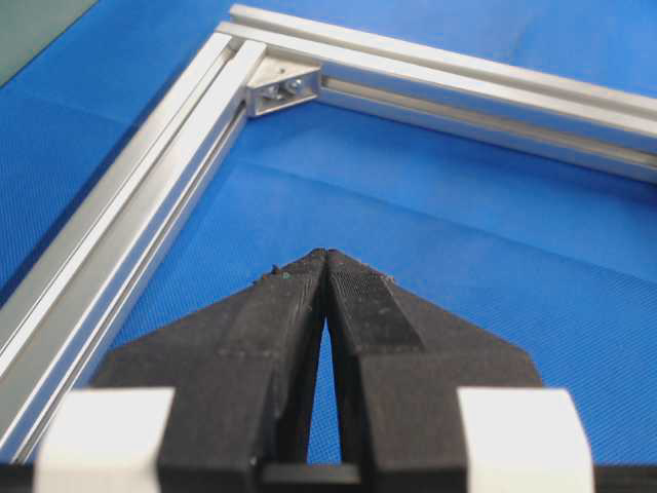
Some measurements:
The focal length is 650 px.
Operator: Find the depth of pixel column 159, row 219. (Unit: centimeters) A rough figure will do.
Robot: around 26 cm
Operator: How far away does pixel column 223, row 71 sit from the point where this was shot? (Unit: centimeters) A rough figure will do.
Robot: around 33 cm
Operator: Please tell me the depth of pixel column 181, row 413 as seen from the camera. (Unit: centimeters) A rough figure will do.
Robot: around 7 cm
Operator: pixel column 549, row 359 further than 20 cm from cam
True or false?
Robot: true
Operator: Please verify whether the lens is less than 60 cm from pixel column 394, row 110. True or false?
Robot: true
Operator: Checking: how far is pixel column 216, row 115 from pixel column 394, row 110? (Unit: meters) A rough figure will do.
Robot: around 0.09 m
